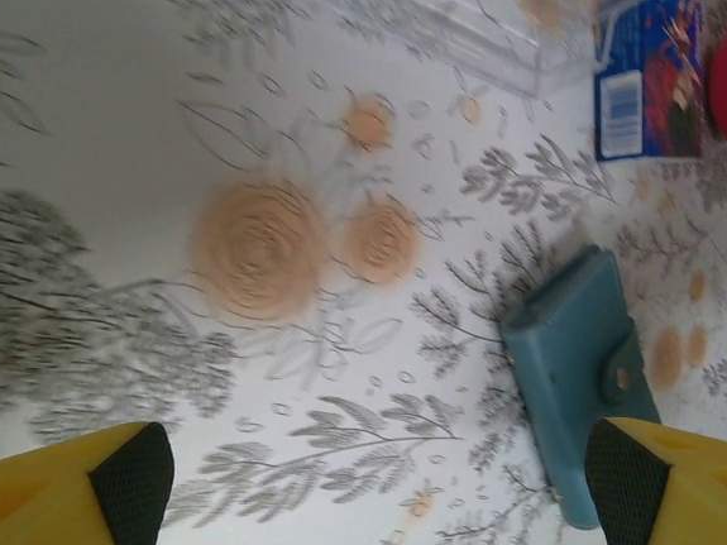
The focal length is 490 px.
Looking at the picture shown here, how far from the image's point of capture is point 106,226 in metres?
0.118

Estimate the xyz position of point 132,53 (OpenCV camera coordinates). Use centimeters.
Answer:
(-5.6, -5.3, 11.8)

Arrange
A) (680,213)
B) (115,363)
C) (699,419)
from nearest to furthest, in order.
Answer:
1. (115,363)
2. (680,213)
3. (699,419)

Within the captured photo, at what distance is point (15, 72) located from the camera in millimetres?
106

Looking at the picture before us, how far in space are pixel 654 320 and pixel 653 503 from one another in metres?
0.238

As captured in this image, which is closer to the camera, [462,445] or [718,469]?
[718,469]

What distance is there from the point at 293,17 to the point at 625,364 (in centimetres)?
19.4

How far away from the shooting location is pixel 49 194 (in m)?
0.111

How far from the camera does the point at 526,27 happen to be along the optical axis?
19.8cm

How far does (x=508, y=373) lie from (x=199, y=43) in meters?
0.165

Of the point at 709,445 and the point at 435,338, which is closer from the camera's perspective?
the point at 709,445

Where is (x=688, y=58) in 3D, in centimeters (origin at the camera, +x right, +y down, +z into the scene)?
(14.9, -9.8, 22.0)

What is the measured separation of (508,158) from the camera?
7.79 inches

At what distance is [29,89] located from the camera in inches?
4.22

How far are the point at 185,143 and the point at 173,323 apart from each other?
0.153ft

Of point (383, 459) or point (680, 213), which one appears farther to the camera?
point (680, 213)

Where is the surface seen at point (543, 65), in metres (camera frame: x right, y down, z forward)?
(0.077, -0.089, 0.207)

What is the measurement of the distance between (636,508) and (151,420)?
10.9 centimetres

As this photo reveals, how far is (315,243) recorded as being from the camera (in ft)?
0.492

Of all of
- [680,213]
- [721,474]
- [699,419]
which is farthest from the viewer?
[699,419]

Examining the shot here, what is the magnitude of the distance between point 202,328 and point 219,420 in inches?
1.04

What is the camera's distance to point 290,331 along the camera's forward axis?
0.147m

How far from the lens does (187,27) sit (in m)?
0.125
